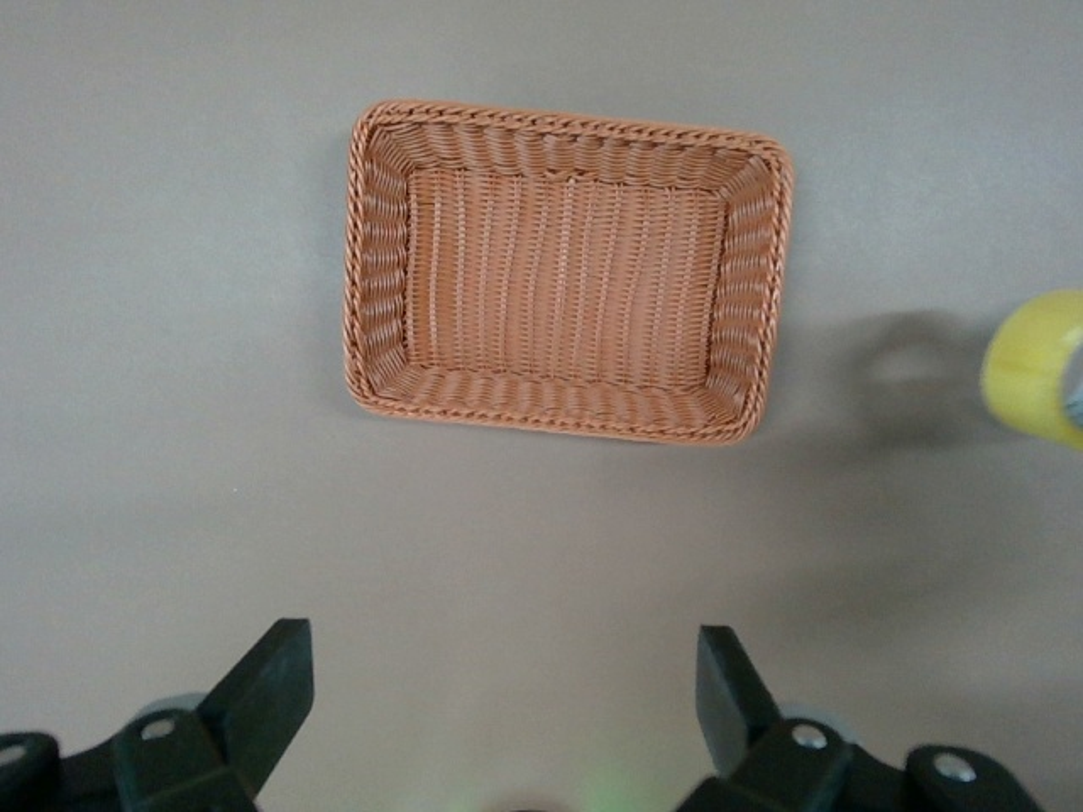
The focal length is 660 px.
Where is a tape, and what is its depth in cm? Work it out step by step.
Location: (1038, 367)
Edges: (1031, 300), (1031, 433)
Size in the image = 433 - 300 = 133 px
True size ≈ 8.2 cm
Distance from the camera = focal length * true size / size in the image = 660 * 8.2 / 133 = 40.7 cm
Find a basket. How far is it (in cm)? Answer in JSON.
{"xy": [567, 268], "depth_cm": 51.4}
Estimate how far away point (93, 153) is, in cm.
50.6
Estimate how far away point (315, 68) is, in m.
0.494
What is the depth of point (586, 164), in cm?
47.9
